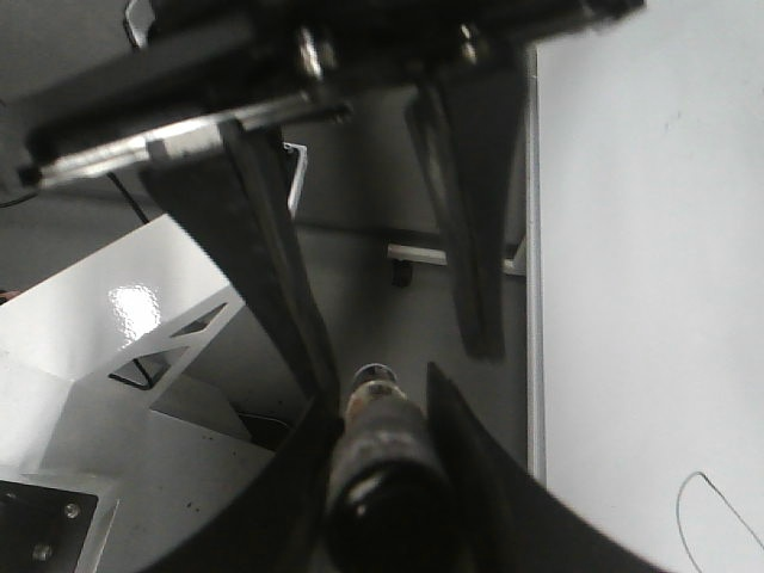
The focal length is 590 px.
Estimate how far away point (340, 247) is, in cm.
135.7
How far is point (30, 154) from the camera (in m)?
0.14
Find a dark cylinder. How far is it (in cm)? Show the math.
Location: (380, 460)
Opposite edges: (330, 469), (444, 469)
Size in pixels = 444 − 330 = 114 px
Actual size ≈ 1.6 cm
Depth = focal length × actual size ÷ size in pixels = 590 × 1.6 ÷ 114 = 8.3 cm
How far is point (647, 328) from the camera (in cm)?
44.5
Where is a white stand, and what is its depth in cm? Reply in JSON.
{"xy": [131, 322], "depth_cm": 48.0}
